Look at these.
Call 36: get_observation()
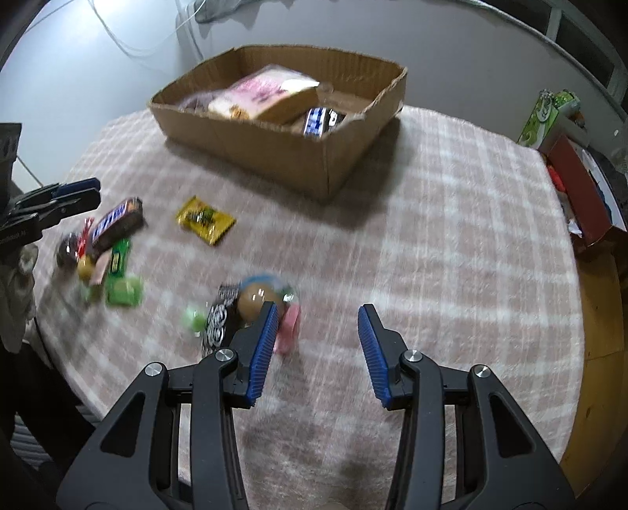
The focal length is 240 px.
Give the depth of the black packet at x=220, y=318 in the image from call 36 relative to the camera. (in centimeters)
That's 12.6 centimeters.
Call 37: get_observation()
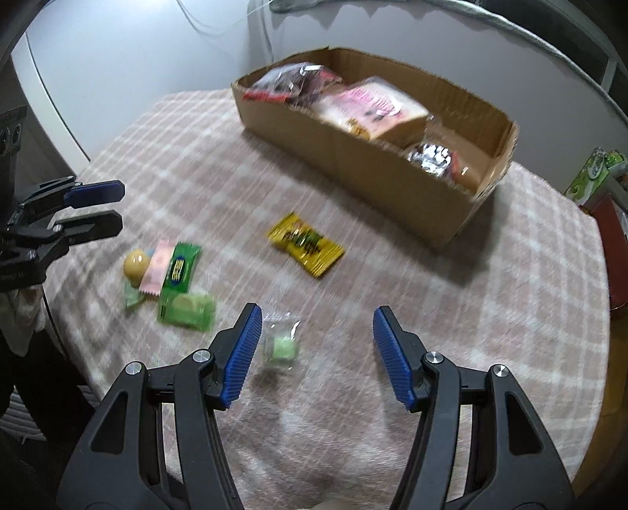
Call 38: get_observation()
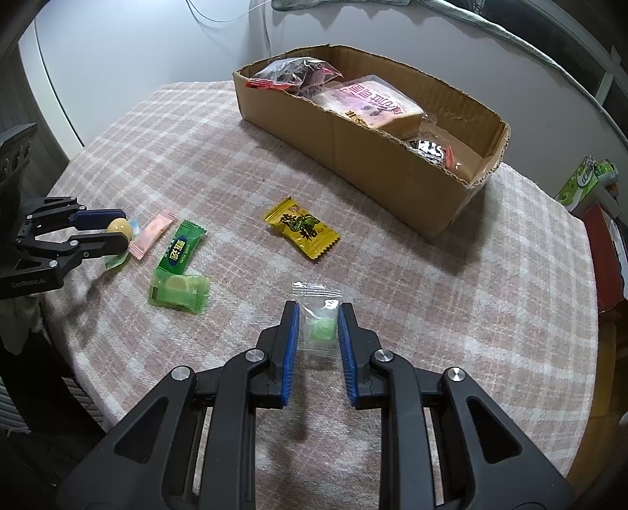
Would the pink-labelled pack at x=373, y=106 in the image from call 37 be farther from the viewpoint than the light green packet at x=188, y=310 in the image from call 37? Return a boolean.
True
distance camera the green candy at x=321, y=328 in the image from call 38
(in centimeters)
That's 11.9 centimeters.
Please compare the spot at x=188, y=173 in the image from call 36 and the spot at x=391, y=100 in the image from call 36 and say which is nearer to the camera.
The spot at x=391, y=100 in the image from call 36 sits closer.
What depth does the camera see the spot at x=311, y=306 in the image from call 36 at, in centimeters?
About 14.5 centimeters.
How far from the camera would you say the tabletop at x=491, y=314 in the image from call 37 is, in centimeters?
Approximately 13.4 centimeters.
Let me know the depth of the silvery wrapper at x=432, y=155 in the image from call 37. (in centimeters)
The camera is 17.1 centimeters from the silvery wrapper at x=432, y=155 in the image from call 37.
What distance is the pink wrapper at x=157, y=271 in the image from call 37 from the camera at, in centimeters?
Depth: 15.8 centimeters.
